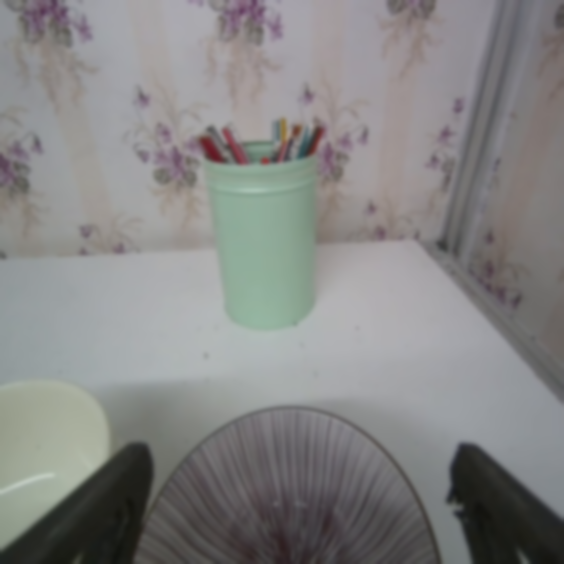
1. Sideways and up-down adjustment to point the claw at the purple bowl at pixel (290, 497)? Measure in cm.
left: 0.3, down: 8.2
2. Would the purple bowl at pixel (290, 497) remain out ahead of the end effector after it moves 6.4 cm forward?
Nope
